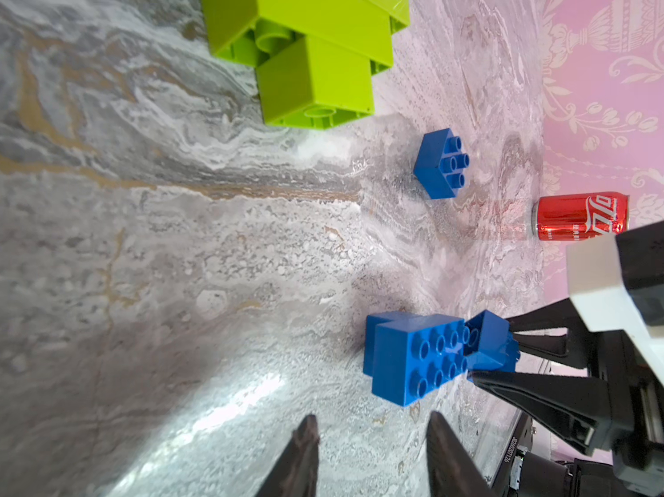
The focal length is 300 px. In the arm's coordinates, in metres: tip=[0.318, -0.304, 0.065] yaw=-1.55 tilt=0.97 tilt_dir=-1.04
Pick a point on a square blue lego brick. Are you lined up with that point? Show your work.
Square blue lego brick: at (441, 159)
Spot straight below the gripper: (278, 380)
Error right in the image ≈ 0.108 m
Error up in the image ≈ 0.104 m
Image right, in the arm's axes = (cos(yaw), sin(yaw)) = (cos(-1.55), sin(-1.55)) = (0.021, -1.000)
Image up, in the arm's axes = (-sin(yaw), cos(yaw)) = (1.000, 0.021)
Move = error right × image right + error up × image up = 0.108 × (0.021, -1.000) + 0.104 × (1.000, 0.021) = (0.106, -0.106) m
Target = tip + move = (0.318, -0.304) + (0.106, -0.106) = (0.424, -0.410) m
Length of the move = √(0.106² + (-0.106)²) = 0.150 m
Lined up (within 0.02 m)? 0.150 ≥ 0.02, so no
